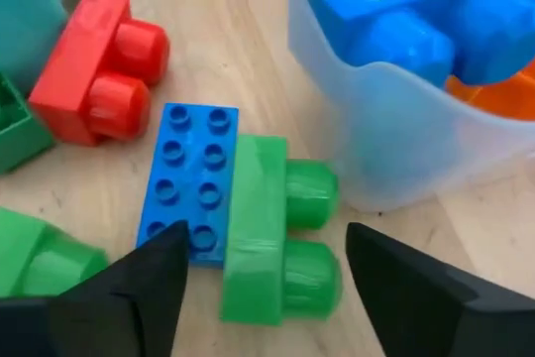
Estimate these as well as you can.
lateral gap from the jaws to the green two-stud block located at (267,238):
2 millimetres to the left.
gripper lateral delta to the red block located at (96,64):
67 millimetres to the left.
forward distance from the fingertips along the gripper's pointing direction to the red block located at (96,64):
37 millimetres.
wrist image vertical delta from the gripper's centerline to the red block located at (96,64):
55 millimetres up.
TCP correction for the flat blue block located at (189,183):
29 millimetres to the left, 15 millimetres up.
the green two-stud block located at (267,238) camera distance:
99 millimetres.
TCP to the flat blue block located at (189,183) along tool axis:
10 millimetres.
